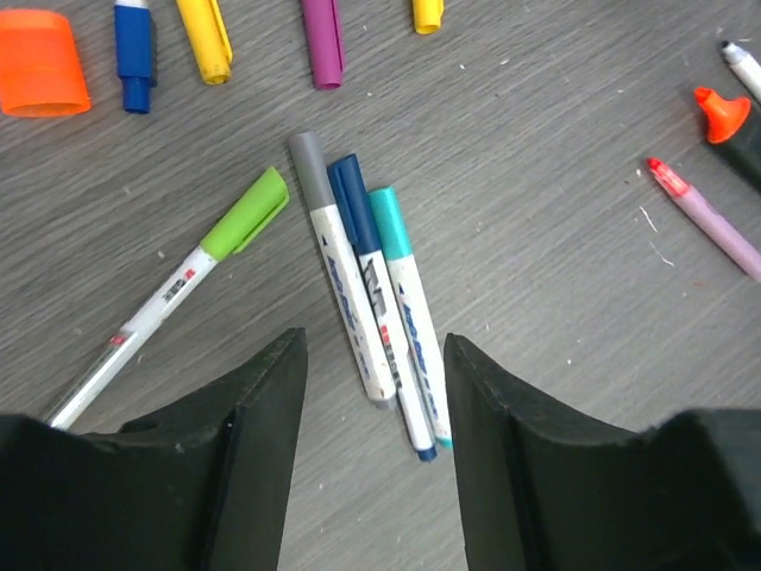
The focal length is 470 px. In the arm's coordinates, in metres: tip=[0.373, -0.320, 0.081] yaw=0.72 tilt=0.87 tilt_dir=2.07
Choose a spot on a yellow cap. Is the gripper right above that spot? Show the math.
Yellow cap: at (423, 23)
Where the gripper would land: (344, 322)
Error right in the picture ≈ 0.032 m
Error up in the picture ≈ 0.126 m
Picture right, in the arm's axes = (cos(yaw), sin(yaw)) = (cos(0.72), sin(0.72)) = (0.752, 0.659)
Picture up, in the arm's axes = (-sin(yaw), cos(yaw)) = (-0.659, 0.752)
Move = error right × picture right + error up × picture up = 0.032 × (0.752, 0.659) + 0.126 × (-0.659, 0.752) = (-0.059, 0.116) m
Goal = tip + move = (0.373, -0.320) + (-0.059, 0.116) = (0.314, -0.204) m
Distance to move = √((-0.059)² + 0.116²) = 0.130 m
Lined up (within 0.02 m)? 0.130 ≥ 0.02, so no
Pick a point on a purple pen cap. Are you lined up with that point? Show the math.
Purple pen cap: at (326, 62)
Where the gripper would land: (344, 322)
Error right in the picture ≈ -0.010 m
Error up in the picture ≈ 0.104 m
Picture right, in the arm's axes = (cos(yaw), sin(yaw)) = (cos(0.72), sin(0.72)) = (0.752, 0.659)
Picture up, in the arm's axes = (-sin(yaw), cos(yaw)) = (-0.659, 0.752)
Move = error right × picture right + error up × picture up = -0.010 × (0.752, 0.659) + 0.104 × (-0.659, 0.752) = (-0.076, 0.072) m
Goal = tip + move = (0.373, -0.320) + (-0.076, 0.072) = (0.297, -0.248) m
Distance to move = √((-0.076)² + 0.072²) = 0.105 m
Lined up (within 0.02 m)? 0.105 ≥ 0.02, so no
